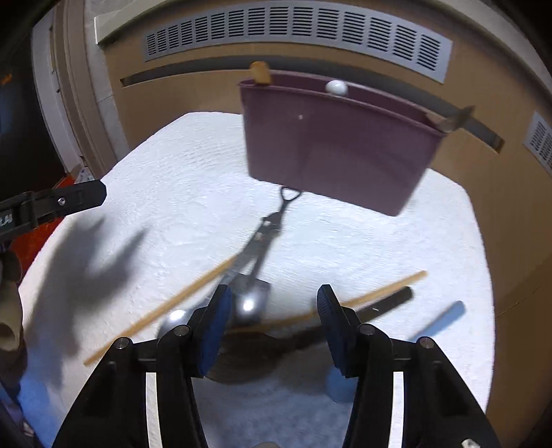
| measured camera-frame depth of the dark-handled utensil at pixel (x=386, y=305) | 14.0cm |
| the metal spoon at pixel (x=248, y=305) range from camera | 14.2cm |
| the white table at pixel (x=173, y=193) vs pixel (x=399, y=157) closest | pixel (x=399, y=157) |
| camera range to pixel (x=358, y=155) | 16.4cm |
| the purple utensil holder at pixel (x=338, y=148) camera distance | 16.6cm |
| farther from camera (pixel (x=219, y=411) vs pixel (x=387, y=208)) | pixel (x=387, y=208) |
